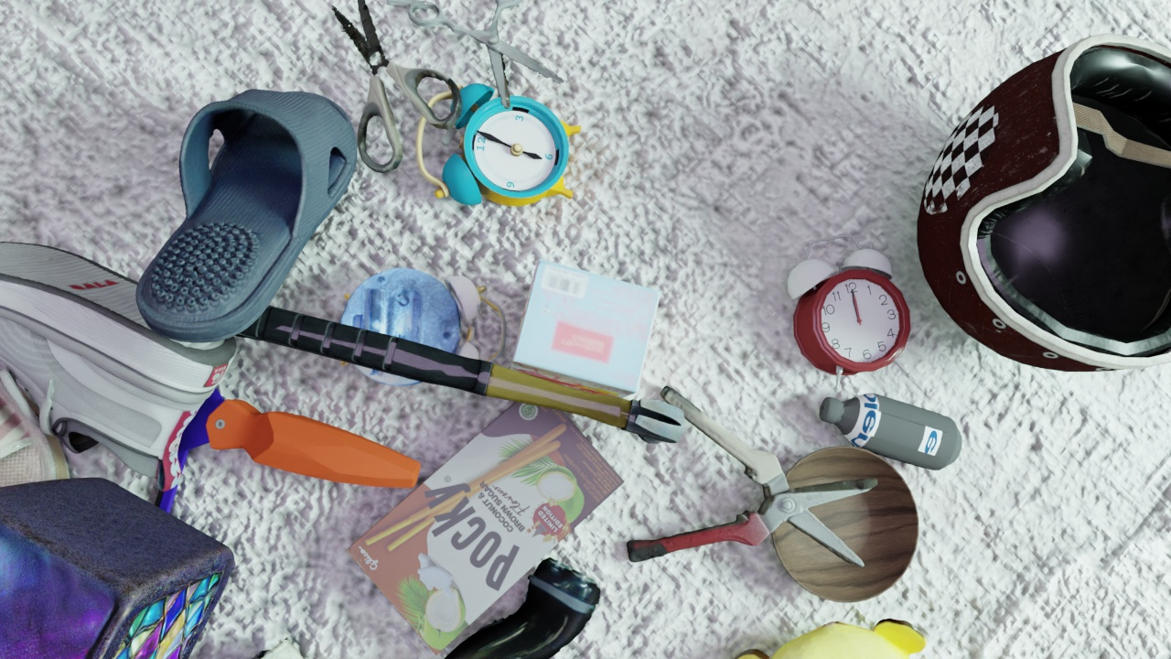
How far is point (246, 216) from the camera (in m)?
0.531
